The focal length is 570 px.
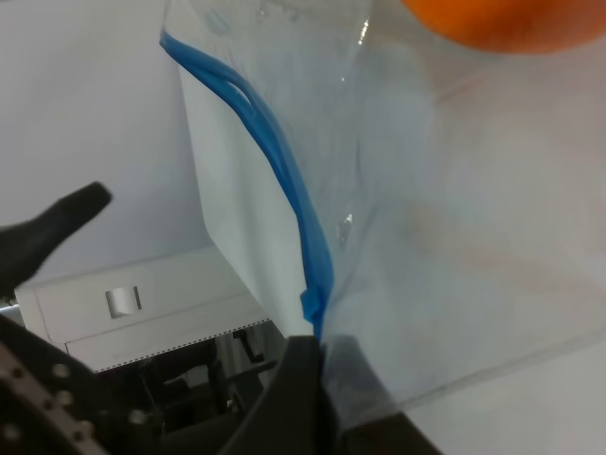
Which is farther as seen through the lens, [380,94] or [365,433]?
[380,94]

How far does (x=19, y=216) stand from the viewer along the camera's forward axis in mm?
691

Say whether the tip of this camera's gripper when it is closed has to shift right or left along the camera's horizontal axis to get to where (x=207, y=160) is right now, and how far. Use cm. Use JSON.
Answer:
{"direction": "left", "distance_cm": 11.0}

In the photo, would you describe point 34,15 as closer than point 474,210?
No

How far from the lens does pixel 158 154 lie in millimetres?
708

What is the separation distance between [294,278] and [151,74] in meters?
0.337

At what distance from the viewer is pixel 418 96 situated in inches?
10.81

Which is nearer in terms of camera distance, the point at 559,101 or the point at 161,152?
the point at 559,101

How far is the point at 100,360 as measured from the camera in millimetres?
1144

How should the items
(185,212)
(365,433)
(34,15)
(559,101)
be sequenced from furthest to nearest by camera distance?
(185,212) → (34,15) → (559,101) → (365,433)

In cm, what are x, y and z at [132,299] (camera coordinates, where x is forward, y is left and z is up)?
(109.6, 32.3, -12.9)

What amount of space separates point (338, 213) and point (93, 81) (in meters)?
0.410

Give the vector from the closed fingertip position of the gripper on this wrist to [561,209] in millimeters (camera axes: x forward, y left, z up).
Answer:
(88, -89, 38)

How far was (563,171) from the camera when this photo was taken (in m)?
0.201

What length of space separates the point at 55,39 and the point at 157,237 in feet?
0.894

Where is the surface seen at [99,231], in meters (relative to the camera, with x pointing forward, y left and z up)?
(0.735, 0.257, -0.001)

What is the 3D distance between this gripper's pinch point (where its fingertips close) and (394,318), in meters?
0.212

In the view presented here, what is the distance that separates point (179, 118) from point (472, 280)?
0.511m

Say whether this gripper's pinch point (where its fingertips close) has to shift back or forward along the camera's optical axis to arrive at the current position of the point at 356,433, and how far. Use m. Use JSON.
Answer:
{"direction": "back", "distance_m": 0.038}

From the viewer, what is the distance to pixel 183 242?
0.784m

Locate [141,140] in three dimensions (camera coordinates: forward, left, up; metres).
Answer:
(0.692, 0.192, 0.109)

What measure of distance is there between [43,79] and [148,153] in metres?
0.139

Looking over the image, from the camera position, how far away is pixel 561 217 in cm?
20.9

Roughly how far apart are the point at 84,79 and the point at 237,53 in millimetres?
255

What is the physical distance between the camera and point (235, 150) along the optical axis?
0.529 m

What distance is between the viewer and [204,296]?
3.783 ft

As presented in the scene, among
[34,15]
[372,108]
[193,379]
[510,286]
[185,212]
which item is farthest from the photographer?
[193,379]
